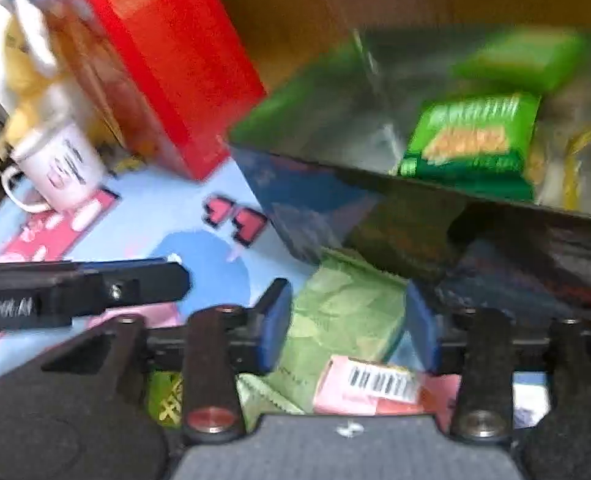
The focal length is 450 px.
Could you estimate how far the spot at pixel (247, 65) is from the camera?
37.7 cm

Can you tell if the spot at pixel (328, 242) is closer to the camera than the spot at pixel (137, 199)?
yes

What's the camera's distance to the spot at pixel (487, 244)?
14.2 cm

